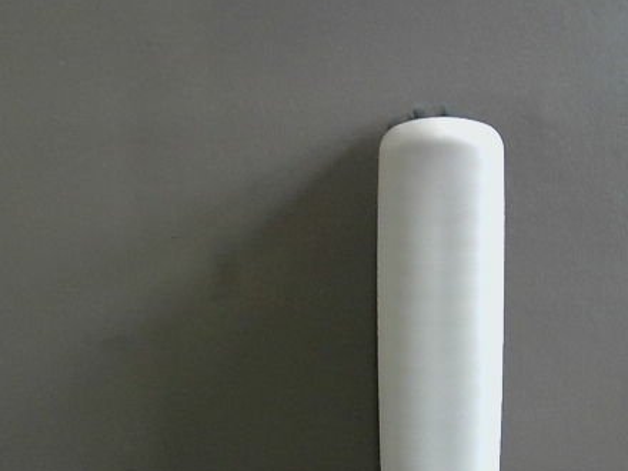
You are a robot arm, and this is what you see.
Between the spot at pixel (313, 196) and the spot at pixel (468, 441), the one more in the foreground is the spot at pixel (468, 441).
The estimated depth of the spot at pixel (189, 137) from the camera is 27.1 cm.
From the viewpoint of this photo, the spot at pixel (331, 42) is 25.9 cm away.
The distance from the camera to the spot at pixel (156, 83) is 26.9 cm.
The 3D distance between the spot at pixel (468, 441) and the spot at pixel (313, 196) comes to 11.1 cm.
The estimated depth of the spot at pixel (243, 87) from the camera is 26.6 cm.
